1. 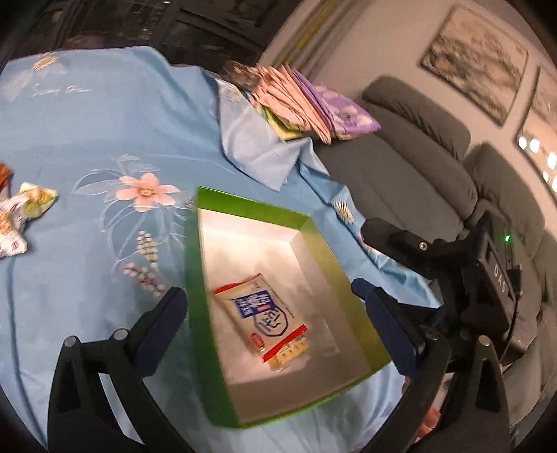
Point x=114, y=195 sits 9.9 inches from the camera.
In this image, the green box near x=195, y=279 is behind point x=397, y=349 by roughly 4.8 inches.
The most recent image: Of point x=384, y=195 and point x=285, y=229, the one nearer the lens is point x=285, y=229.
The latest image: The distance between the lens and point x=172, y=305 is 3.5 inches.
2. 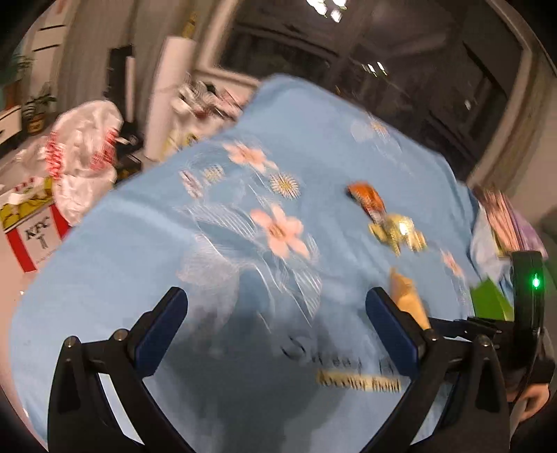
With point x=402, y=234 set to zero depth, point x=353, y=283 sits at -2.7 inches.
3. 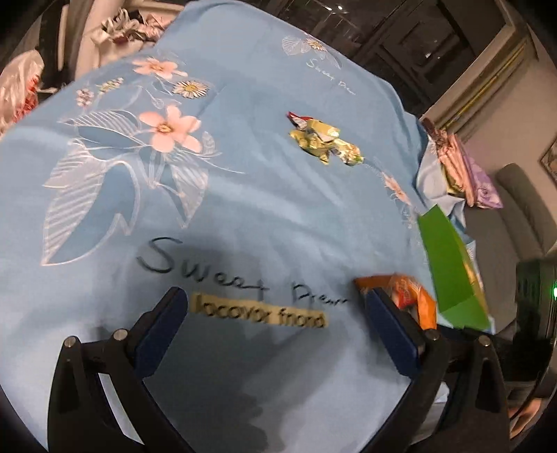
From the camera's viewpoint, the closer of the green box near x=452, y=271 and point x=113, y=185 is point x=113, y=185.
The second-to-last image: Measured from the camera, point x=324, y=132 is 21.6 inches away.
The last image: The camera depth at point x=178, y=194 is 6.1 inches.
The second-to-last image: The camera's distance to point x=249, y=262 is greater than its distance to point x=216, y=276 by 1.2 inches.
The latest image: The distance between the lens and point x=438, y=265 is 12.9 inches.
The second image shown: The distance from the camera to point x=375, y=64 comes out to 33.9 inches.
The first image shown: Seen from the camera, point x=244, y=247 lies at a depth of 12.9 inches.
